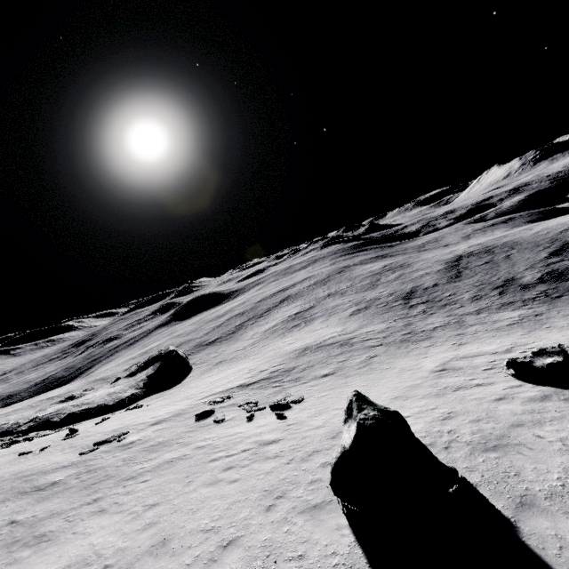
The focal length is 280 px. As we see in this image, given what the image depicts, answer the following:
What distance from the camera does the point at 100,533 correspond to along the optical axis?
9.00m

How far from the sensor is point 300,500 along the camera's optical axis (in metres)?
8.24

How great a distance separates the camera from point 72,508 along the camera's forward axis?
11.0 meters

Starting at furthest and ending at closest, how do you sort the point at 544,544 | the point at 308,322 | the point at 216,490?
1. the point at 308,322
2. the point at 216,490
3. the point at 544,544

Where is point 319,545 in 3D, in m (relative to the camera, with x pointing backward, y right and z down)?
(-6.63, 0.82, 6.08)

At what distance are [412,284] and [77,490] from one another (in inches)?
1852

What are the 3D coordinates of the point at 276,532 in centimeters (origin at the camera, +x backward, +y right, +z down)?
(-728, -19, 636)

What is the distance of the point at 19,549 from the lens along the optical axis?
30.4 feet

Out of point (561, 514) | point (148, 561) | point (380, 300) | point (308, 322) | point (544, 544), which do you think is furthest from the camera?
point (308, 322)

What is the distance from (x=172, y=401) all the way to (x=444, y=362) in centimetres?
2414

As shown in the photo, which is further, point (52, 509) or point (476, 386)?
point (476, 386)

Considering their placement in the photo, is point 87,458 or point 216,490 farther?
point 87,458

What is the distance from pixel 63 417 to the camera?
33.8 m

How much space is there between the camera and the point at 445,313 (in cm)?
3167

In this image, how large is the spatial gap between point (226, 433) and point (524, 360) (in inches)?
605

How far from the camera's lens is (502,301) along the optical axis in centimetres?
3020

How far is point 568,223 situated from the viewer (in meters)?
48.1

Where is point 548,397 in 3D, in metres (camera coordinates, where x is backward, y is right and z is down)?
(-11.45, 10.64, 4.56)

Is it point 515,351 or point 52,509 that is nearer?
point 52,509

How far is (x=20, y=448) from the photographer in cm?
2250

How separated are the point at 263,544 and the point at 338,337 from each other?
26.3 metres

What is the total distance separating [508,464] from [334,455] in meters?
4.99

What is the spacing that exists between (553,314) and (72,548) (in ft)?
110
